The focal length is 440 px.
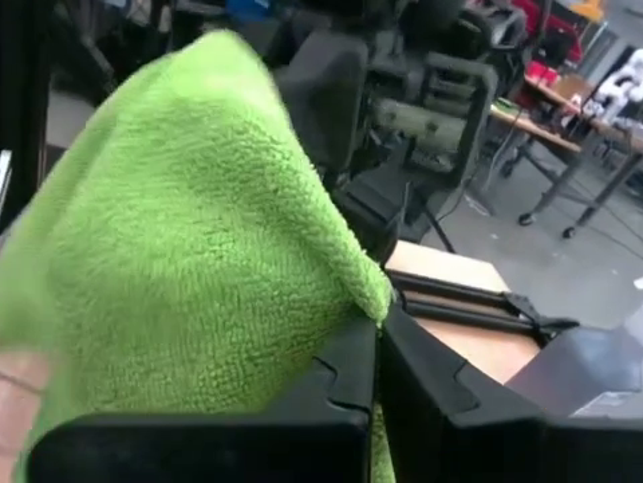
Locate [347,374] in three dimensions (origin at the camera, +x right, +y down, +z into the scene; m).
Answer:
(0.004, 0.021, 0.068)

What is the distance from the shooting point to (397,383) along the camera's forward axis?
8.0cm

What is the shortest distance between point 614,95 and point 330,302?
358.0 cm

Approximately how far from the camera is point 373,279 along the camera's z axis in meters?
0.099

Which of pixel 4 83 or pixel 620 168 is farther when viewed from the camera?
pixel 620 168

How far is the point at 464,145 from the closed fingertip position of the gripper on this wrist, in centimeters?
10.5

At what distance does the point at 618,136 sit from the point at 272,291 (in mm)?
3678

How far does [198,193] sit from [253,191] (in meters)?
0.014

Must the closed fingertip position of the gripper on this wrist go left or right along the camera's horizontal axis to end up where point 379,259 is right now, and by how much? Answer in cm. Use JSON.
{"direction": "right", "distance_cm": 6.0}

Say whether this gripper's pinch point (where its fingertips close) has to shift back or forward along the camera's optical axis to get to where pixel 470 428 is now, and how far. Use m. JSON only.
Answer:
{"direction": "back", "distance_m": 0.058}

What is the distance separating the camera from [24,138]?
0.366 meters

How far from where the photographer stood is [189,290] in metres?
0.099

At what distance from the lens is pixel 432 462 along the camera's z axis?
6.3cm

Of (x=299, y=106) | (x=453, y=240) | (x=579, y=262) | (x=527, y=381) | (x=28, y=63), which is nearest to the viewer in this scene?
(x=299, y=106)

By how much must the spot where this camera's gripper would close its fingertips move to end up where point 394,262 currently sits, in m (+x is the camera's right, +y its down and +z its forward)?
(0.100, 0.013, 0.568)

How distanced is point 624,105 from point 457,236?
4.987 ft

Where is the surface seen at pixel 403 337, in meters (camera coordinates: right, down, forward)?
(0.016, 0.018, 0.083)

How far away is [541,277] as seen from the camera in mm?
2792

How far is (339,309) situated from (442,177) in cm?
11.1

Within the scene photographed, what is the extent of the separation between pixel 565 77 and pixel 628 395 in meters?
3.660

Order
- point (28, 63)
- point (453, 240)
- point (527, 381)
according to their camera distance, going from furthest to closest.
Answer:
point (453, 240) > point (527, 381) > point (28, 63)

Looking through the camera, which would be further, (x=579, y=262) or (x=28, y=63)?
(x=579, y=262)

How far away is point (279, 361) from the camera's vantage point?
0.100 metres

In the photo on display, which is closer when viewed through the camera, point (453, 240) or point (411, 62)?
point (411, 62)

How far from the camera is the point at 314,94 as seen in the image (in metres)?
0.177

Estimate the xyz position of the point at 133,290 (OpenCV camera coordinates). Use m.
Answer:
(-0.043, 0.011, 0.101)

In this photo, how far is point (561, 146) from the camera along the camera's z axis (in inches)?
123.48
